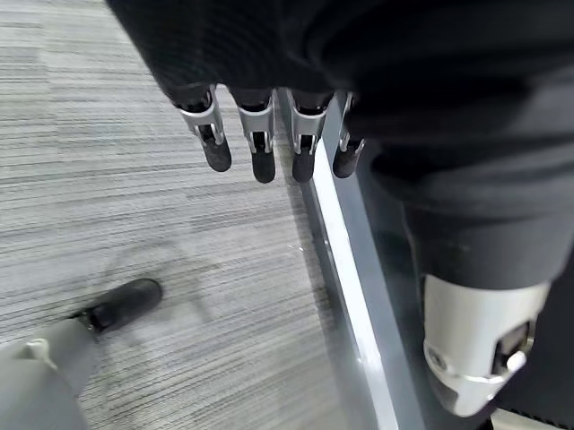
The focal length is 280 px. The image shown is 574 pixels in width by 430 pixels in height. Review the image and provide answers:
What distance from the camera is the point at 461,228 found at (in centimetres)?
6.1

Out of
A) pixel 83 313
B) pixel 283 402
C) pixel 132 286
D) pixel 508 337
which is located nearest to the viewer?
pixel 508 337

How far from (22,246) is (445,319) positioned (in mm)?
612

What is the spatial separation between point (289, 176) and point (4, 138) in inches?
20.00

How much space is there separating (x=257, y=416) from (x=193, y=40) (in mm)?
622

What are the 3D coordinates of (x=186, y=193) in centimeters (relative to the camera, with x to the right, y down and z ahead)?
(-20.9, -7.5, 55.4)

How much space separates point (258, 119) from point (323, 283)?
52.9 cm

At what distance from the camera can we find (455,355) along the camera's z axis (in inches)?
3.15

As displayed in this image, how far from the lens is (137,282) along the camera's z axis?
0.496 metres

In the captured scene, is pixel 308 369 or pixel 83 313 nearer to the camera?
pixel 83 313

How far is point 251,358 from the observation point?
55.1 cm

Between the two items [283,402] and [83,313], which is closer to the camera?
[83,313]

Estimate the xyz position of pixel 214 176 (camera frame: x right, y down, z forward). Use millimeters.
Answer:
(-161, -112, 577)

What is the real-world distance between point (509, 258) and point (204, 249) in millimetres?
538

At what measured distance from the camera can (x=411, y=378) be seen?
20.08 inches

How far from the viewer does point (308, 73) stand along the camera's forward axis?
67mm

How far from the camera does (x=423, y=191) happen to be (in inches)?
2.38

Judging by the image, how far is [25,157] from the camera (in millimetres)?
475

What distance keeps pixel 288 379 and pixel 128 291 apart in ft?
1.136

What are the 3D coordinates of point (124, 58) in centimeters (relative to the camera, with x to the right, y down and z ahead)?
(-32.9, -33.7, 54.9)

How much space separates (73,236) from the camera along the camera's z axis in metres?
0.482

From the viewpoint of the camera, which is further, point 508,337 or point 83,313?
point 83,313

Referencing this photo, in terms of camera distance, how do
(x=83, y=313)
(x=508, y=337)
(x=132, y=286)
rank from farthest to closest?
1. (x=132, y=286)
2. (x=83, y=313)
3. (x=508, y=337)
